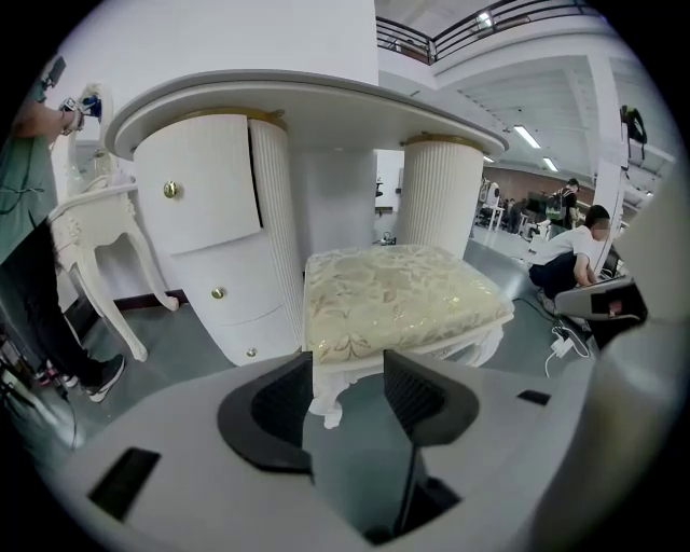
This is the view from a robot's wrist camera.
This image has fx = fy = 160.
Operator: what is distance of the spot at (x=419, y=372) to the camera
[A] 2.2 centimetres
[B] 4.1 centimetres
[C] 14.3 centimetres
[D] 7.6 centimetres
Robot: [D]
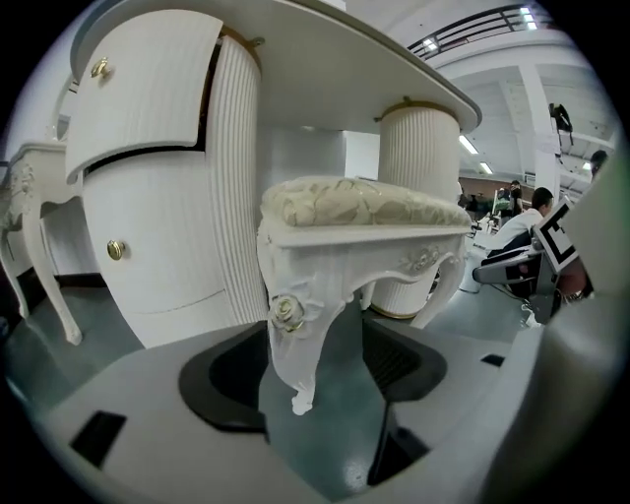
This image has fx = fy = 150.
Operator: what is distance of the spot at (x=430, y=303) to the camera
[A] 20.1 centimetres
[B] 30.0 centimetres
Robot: [B]
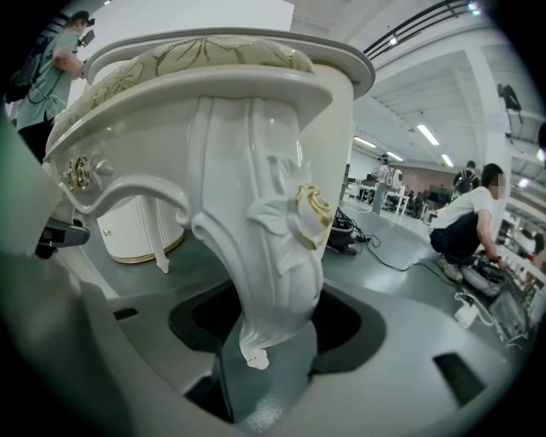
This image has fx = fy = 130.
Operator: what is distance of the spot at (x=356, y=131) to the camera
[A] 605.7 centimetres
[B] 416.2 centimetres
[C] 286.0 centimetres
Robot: [C]
